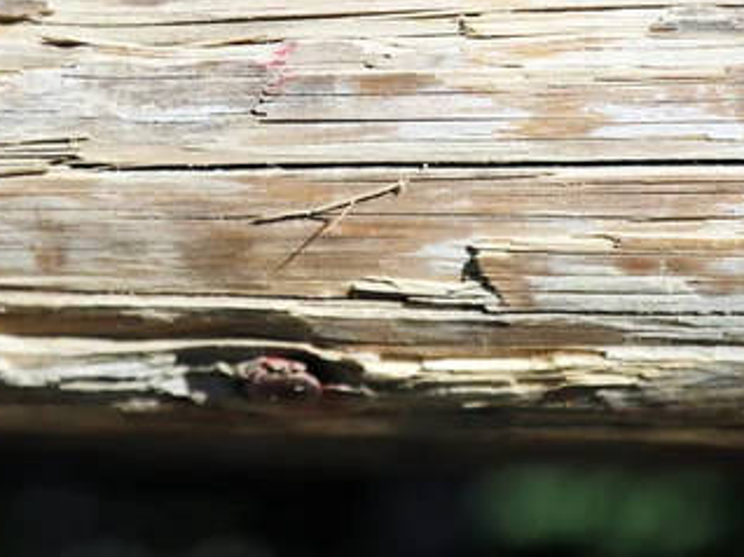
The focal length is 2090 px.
Estimate the actual length of the wood splinter @ (326,209). Answer in inches. No need to be exact. Tell me briefly. Answer: around 1 inch
Please tell me the depth of the wood splinter @ (326,209) as seen from the camera. Answer in inches. No need to be exact. Tell me briefly. Answer: It's roughly 14 inches from the lens.
